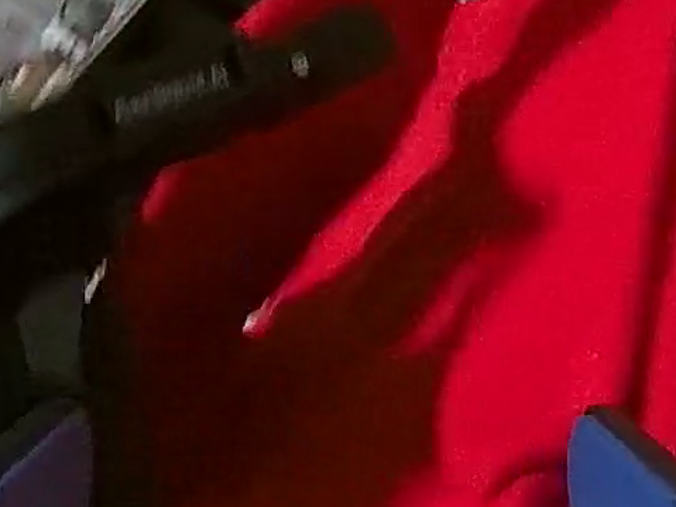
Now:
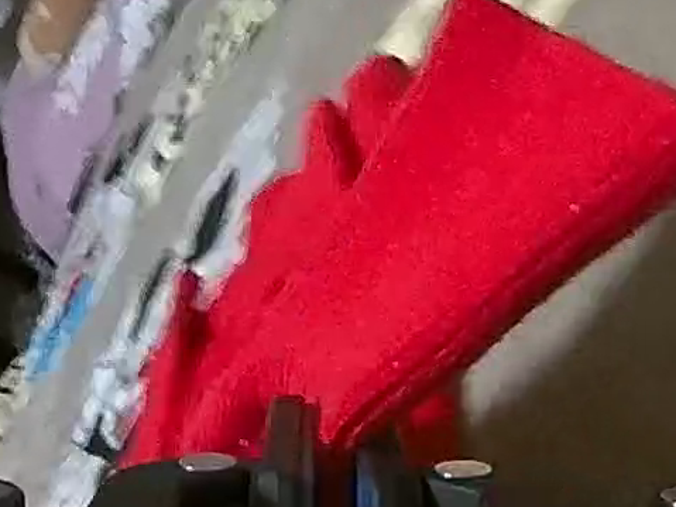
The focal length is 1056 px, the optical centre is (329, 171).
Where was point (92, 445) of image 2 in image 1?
hidden
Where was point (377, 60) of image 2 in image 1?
out of view
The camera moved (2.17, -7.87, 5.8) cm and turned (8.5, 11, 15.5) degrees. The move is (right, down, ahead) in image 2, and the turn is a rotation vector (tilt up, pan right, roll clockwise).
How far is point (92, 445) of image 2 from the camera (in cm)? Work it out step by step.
In image 1: hidden, so can't triangulate
Estimated depth ≈ 58.4 cm
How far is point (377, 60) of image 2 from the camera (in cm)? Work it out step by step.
In image 1: out of view, so can't triangulate
Estimated depth ≈ 38.6 cm
